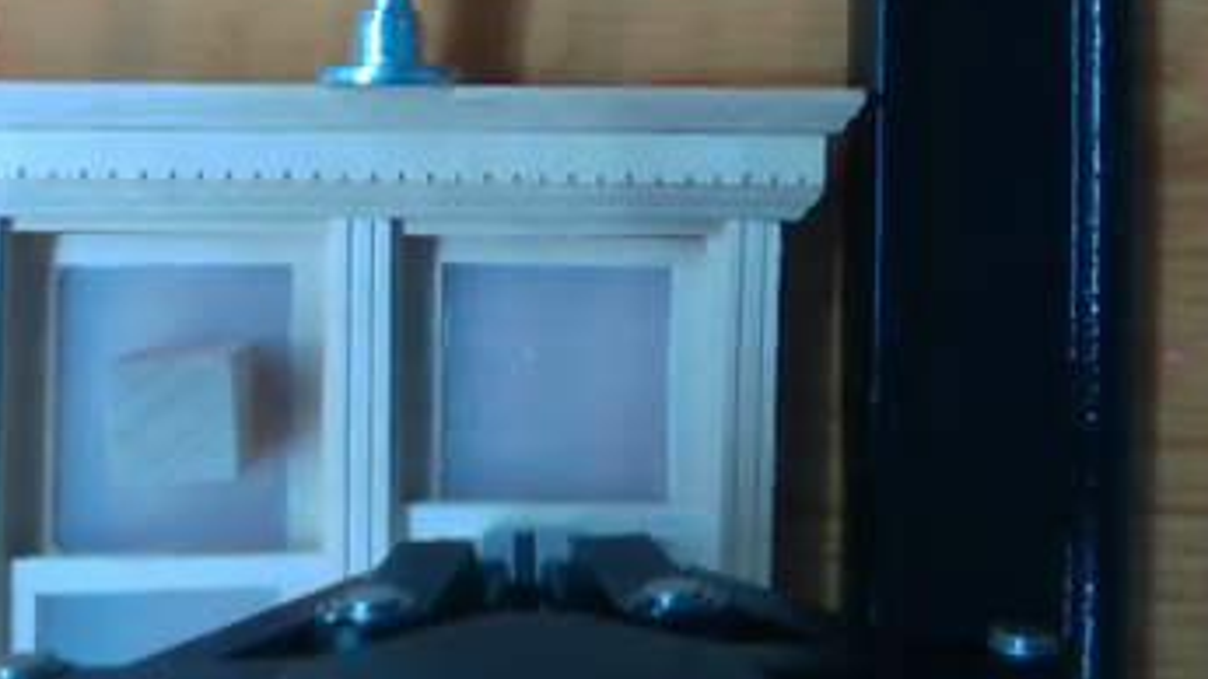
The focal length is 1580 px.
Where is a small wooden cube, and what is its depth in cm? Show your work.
Pixel: (180, 425)
Edge pixels: (180, 351), (180, 488)
Apparent span = 488 − 351 = 137 px
Actual span ≈ 2.2 cm
Depth = focal length × actual span ÷ apparent span = 1580 × 2.2 ÷ 137 = 25.4 cm
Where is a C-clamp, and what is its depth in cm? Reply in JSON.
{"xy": [999, 33], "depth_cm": 26.4}
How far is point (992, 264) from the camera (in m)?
0.26
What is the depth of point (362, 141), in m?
0.25
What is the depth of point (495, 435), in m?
0.27
